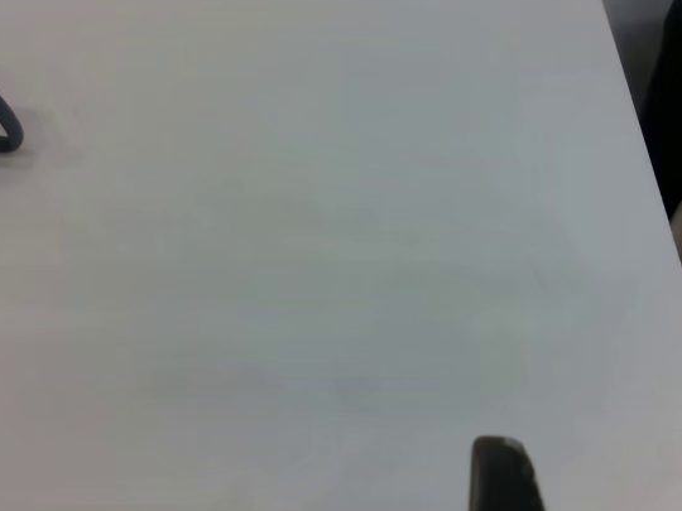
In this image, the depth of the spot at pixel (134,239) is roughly 54.3cm.
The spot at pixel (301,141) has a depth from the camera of 59.3cm.
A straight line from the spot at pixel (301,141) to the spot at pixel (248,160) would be 4.4cm long.
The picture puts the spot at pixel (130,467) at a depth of 46.1cm.
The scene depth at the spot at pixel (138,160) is 57.7cm.
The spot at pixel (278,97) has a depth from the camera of 61.4cm.
